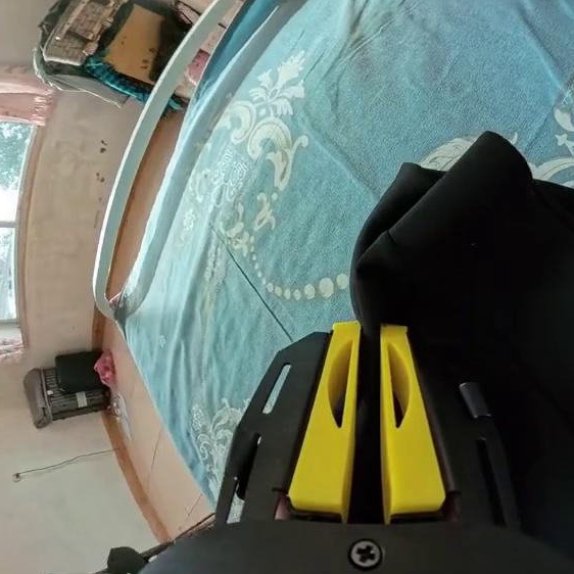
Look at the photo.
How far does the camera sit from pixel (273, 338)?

~309 mm.

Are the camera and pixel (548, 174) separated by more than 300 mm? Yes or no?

No.

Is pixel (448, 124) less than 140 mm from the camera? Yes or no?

No.

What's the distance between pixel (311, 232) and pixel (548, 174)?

~208 mm.

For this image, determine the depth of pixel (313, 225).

~275 mm.

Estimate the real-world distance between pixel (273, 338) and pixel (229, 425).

~161 mm.

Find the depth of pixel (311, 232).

~276 mm.

